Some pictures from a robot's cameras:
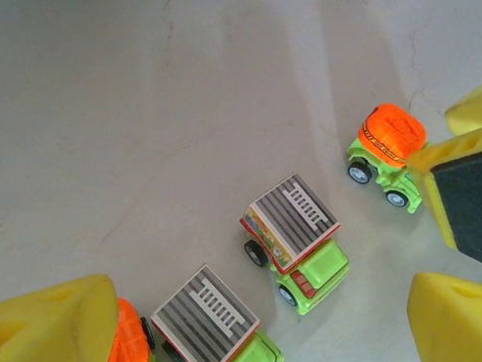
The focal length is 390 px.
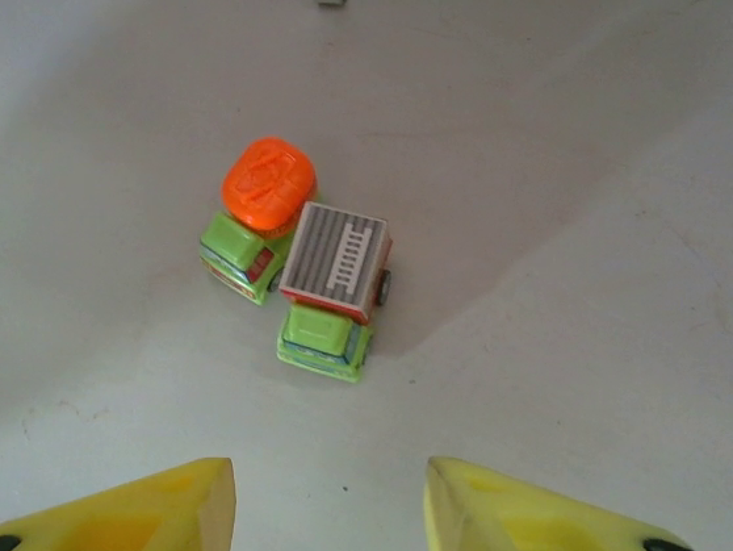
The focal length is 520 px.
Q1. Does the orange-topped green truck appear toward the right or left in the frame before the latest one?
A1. Right.

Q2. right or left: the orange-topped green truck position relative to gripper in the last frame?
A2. Left.

